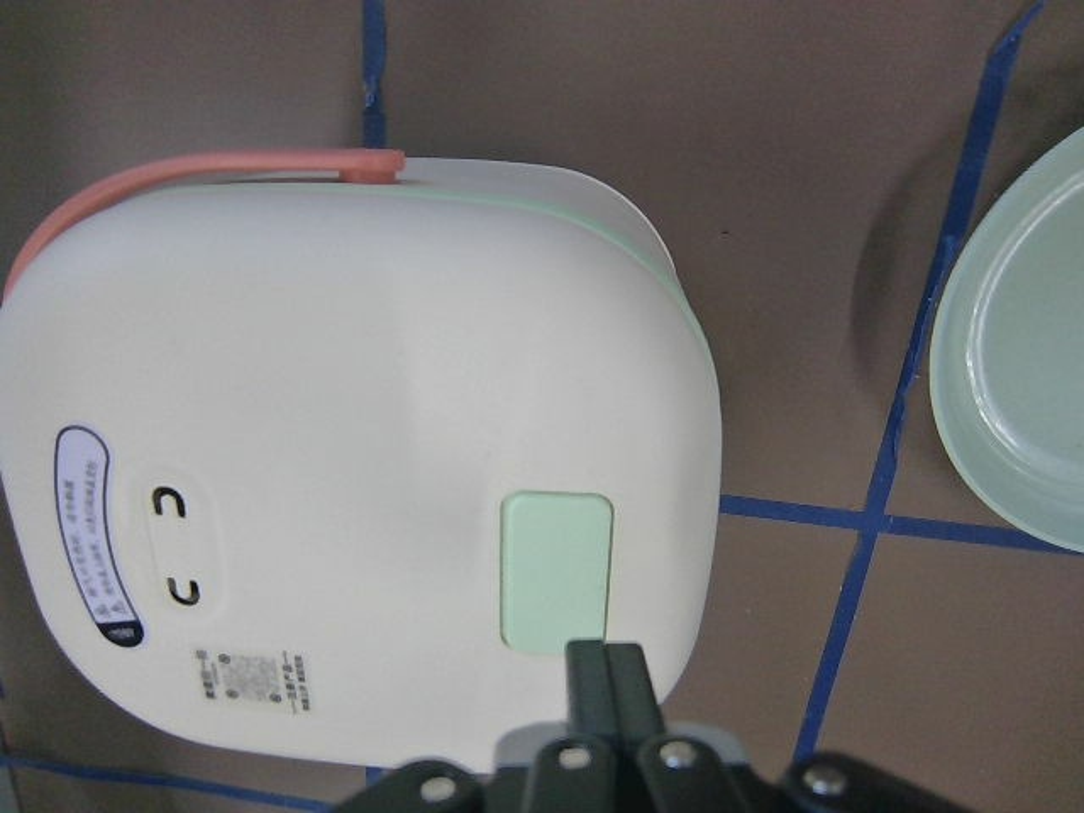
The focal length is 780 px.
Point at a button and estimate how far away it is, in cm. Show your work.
Location: (554, 534)
Edges: (502, 572), (608, 572)
Span in pixels = 608 - 502 = 106 px
Actual span ≈ 2.5 cm
Depth = focal length × actual span / span in pixels = 780 × 2.5 / 106 = 18.4 cm
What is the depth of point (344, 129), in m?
0.332
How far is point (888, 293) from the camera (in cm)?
33.3
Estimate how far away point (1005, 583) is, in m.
0.379
